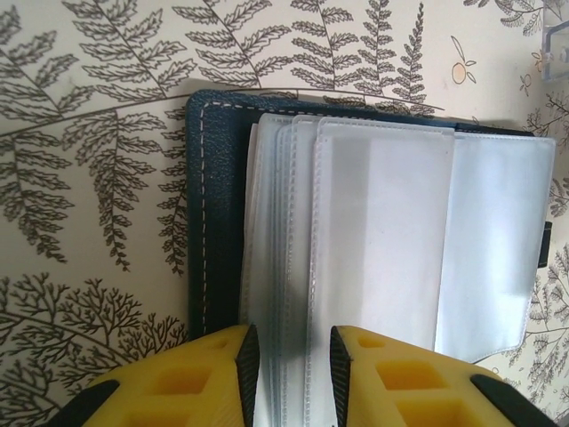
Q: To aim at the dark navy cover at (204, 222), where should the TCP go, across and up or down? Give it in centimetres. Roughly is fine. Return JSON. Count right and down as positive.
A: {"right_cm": -2, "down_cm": -3}
